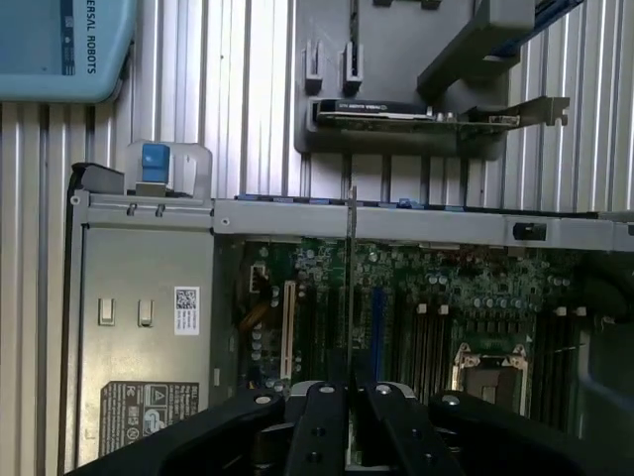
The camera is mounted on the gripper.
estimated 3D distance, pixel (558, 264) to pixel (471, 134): 0.16 meters.
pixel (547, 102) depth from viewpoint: 0.27 meters.
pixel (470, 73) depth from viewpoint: 0.37 meters.
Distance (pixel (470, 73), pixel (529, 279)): 0.21 meters.
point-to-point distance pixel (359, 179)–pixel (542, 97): 0.17 meters.
